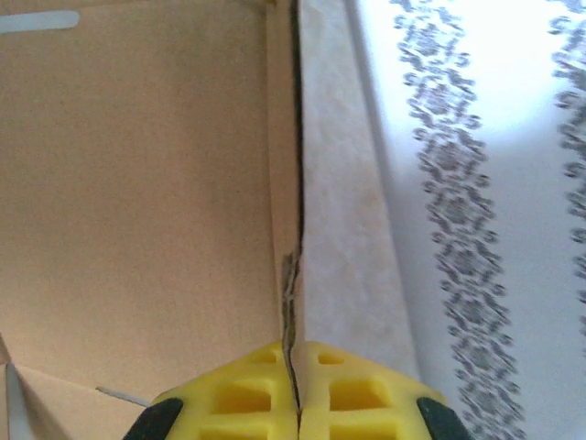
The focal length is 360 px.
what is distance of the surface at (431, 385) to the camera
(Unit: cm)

47

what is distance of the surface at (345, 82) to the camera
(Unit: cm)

38

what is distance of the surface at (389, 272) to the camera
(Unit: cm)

42

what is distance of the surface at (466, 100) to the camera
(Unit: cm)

35

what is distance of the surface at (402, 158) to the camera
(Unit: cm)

42

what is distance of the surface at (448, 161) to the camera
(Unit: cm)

38

